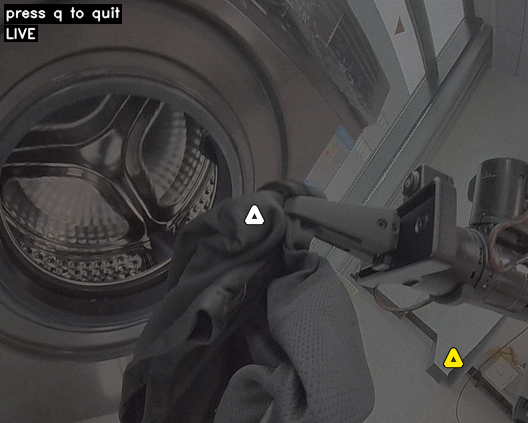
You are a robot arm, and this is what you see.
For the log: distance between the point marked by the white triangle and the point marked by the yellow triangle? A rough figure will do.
1.96 meters

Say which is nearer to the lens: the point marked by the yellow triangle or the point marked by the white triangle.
the point marked by the white triangle

